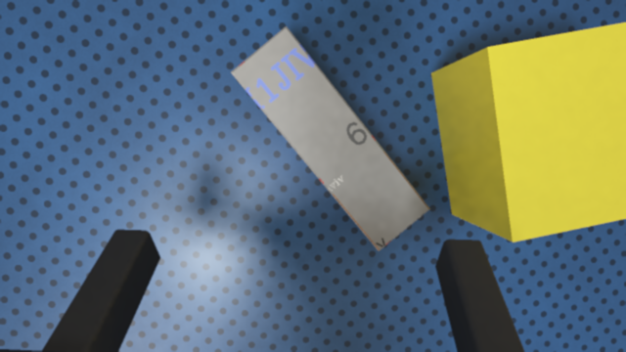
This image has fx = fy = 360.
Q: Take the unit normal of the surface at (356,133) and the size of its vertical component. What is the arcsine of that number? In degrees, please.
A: Approximately 90°
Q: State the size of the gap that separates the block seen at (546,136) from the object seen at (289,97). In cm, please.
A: Approximately 2.1cm
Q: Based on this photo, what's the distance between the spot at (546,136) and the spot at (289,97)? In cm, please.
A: Approximately 10.4cm
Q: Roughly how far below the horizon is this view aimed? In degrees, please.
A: Approximately 83°
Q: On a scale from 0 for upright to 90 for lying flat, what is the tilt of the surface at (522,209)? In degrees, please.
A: Approximately 90°
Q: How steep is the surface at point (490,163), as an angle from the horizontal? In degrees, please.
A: Approximately 90°
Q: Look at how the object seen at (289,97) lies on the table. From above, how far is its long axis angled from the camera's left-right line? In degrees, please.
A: Approximately 51°
